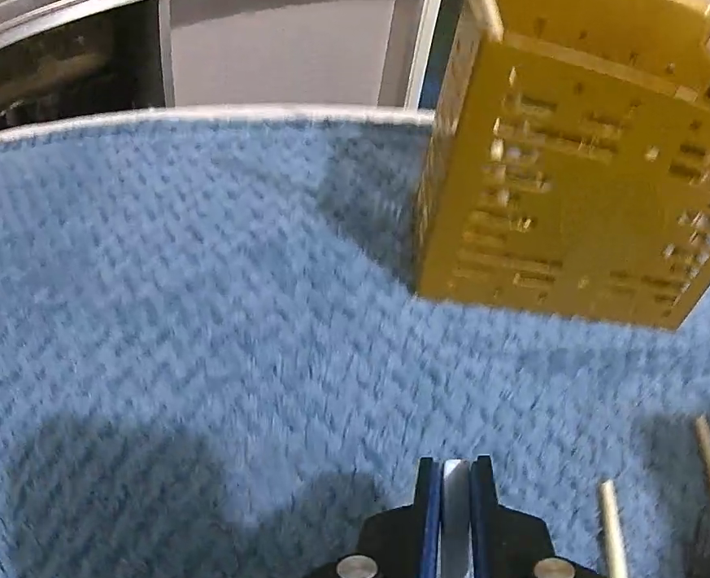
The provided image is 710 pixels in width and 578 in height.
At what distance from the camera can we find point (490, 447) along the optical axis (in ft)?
0.600

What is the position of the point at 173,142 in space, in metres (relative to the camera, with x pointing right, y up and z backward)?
(-0.125, 0.099, -0.316)

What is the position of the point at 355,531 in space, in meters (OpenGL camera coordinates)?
(-0.002, -0.082, -0.158)

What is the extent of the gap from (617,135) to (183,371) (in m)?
0.193

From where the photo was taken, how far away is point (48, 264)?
23.5 cm

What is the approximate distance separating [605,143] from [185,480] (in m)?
0.197

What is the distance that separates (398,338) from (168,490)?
0.376 feet

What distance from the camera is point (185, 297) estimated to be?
0.738ft

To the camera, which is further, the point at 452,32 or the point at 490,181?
the point at 452,32

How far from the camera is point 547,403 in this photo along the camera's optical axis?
0.198 meters

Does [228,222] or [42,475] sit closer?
[42,475]

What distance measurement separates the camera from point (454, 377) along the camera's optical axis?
205 mm

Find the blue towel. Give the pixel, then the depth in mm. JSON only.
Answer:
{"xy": [129, 321], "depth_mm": 214}

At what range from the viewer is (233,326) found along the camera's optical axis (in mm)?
215

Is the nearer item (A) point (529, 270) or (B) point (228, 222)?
(A) point (529, 270)

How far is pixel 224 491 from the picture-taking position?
165mm

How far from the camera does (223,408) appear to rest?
0.189m

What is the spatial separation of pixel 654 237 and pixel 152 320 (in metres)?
0.228
